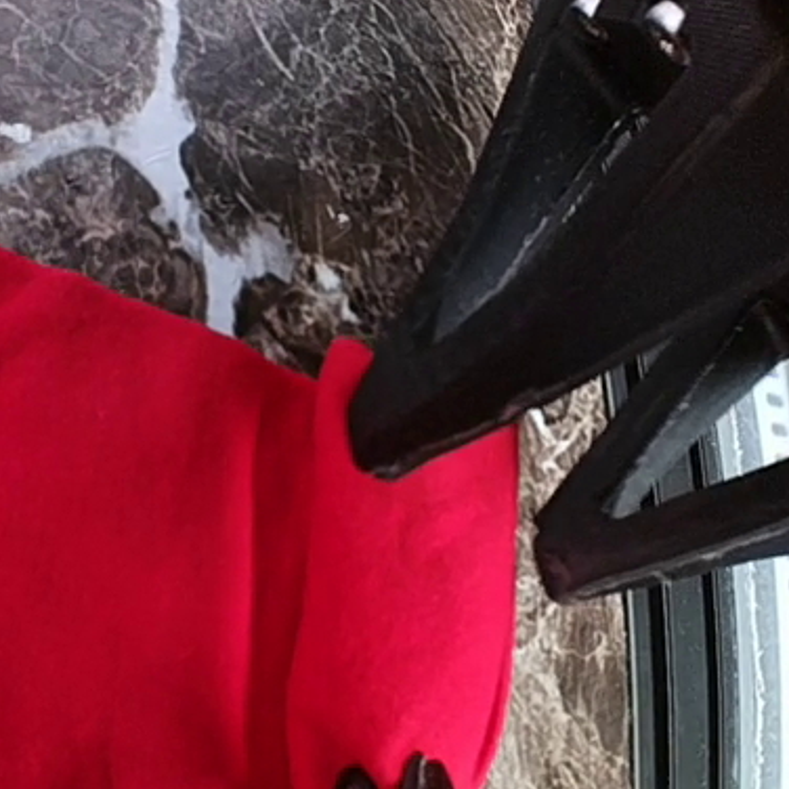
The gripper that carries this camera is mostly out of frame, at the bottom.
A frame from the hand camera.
What's the distance between the gripper's fingertips and the red fabric sock at pixel (80, 607)?
Options: 0.224 m | 0.048 m | 0.104 m
0.048 m
